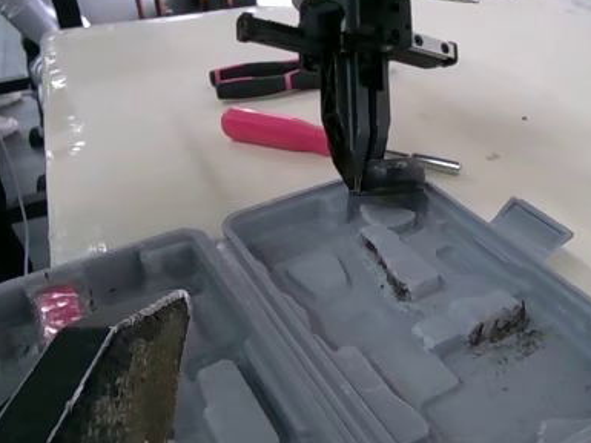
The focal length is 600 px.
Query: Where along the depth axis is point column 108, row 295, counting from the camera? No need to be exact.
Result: 30 centimeters.
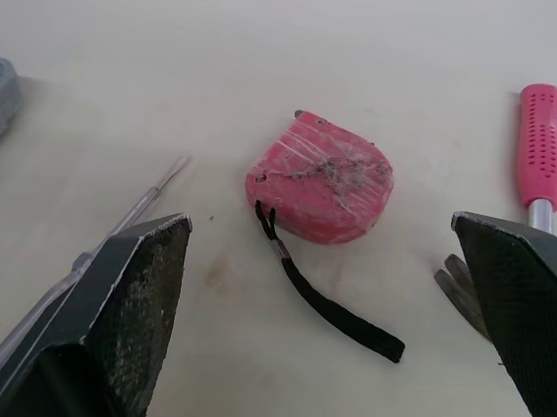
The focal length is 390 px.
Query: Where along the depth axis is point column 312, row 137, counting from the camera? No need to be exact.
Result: 19 centimeters.
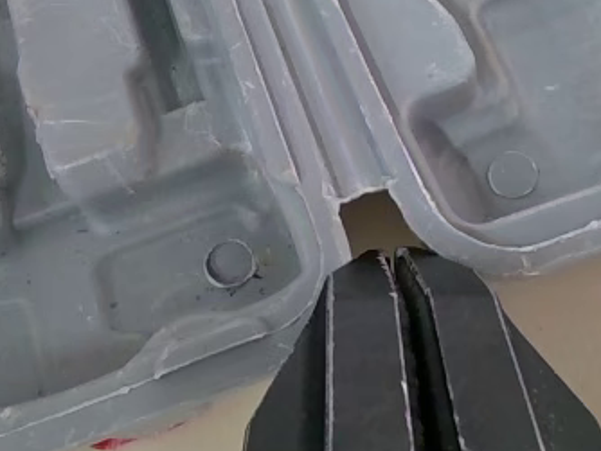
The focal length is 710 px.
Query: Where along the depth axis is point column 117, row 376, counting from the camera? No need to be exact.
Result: 10 centimeters.
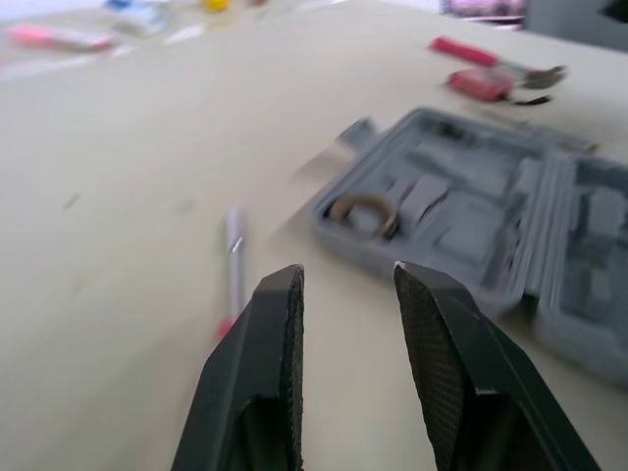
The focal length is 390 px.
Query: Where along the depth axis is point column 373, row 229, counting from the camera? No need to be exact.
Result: 24 centimeters.
